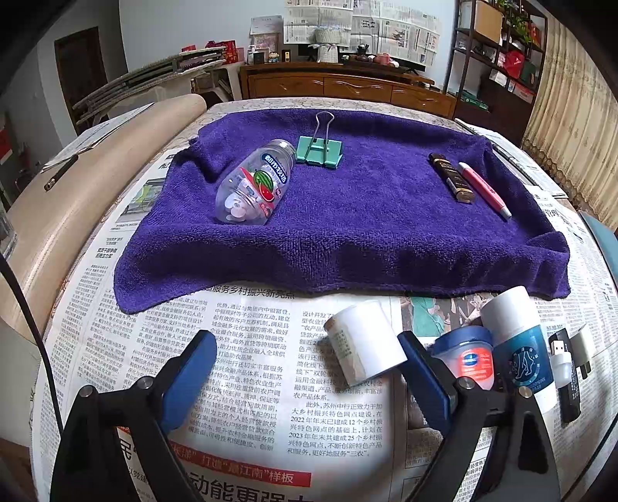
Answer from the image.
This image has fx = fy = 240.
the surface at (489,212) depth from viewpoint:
18 cm
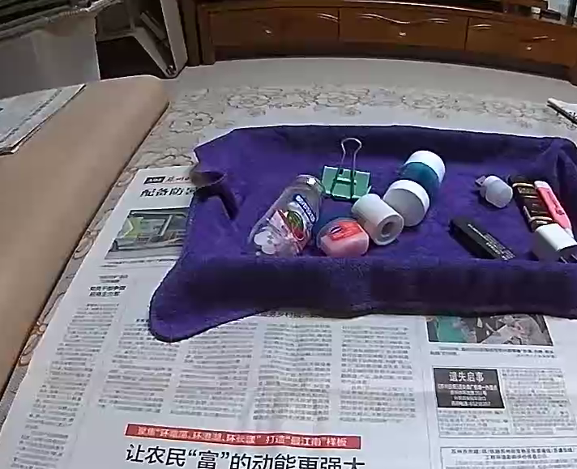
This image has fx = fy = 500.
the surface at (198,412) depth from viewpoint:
27 cm
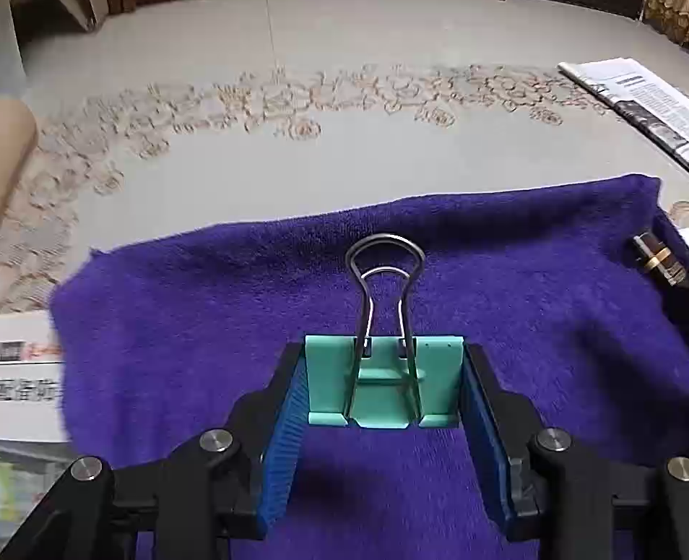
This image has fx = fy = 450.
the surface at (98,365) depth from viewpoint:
17 cm
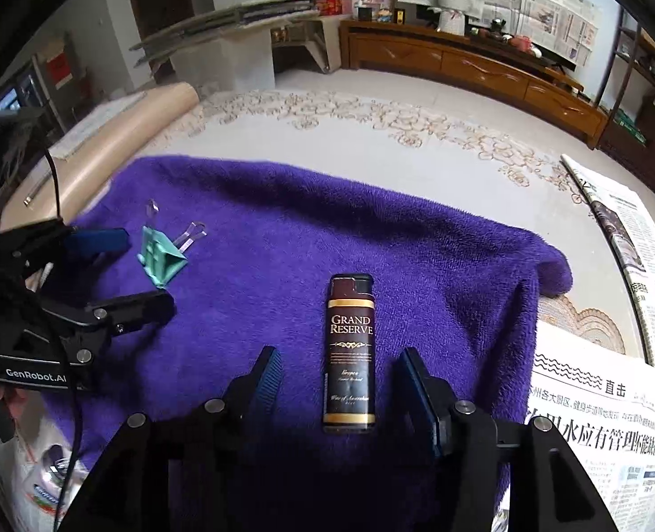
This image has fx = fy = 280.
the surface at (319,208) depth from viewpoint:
17 cm
